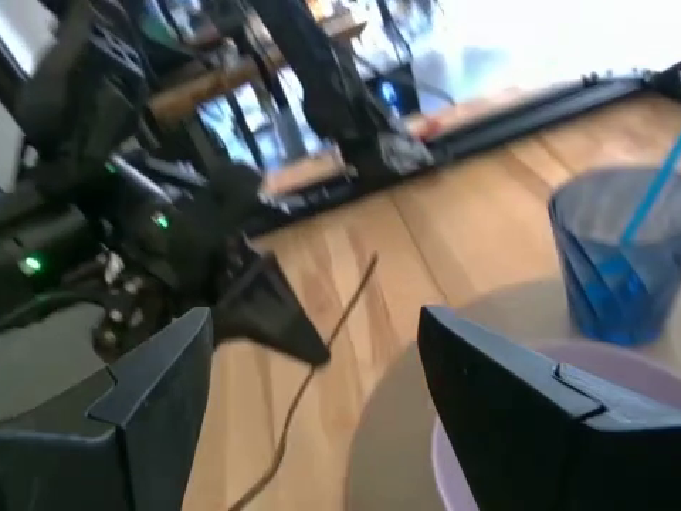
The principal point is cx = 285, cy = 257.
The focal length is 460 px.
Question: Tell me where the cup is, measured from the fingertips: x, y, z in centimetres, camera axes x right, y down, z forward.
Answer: (21.5, 0.0, 19.3)

